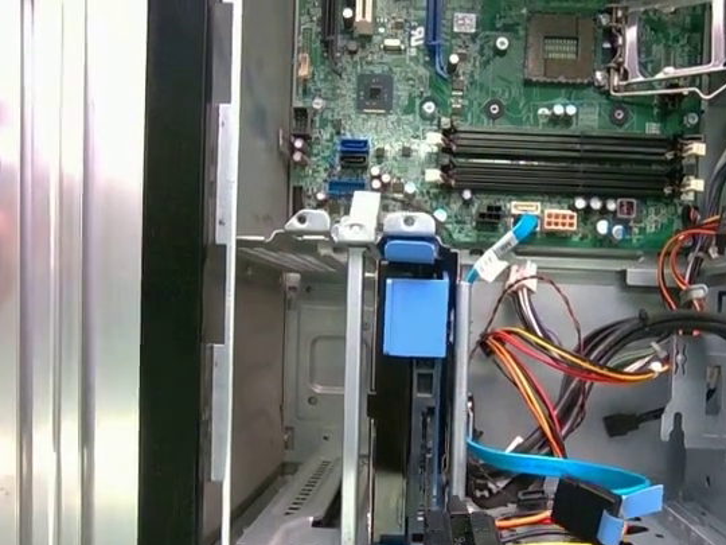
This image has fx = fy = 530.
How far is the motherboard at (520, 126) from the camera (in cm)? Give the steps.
Real size ≈ 24.4 cm
Edge pixels: (292, 126), (698, 126)
Size in pixels = 698 - 292 = 406 px
Depth = focal length · real size / size in pixels = 530 · 24.4 / 406 = 31.9 cm
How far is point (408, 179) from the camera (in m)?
0.320
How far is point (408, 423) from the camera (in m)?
0.187
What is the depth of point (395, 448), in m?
0.187
